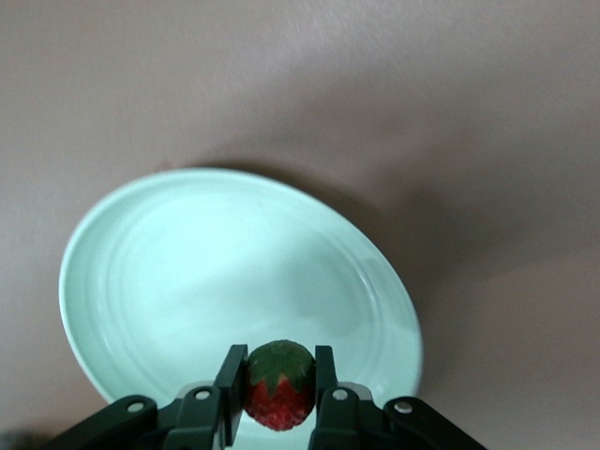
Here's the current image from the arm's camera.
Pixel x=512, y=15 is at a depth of 5.5 in.
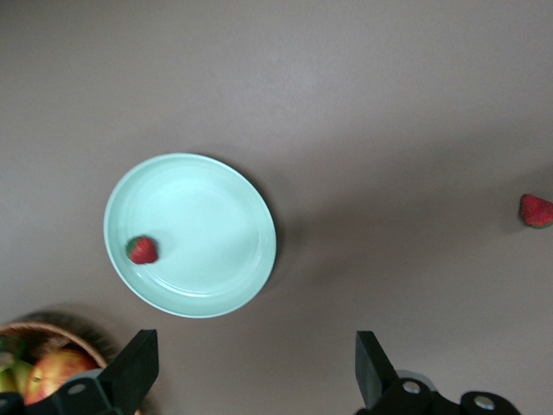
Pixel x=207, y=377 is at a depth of 18.0 in.
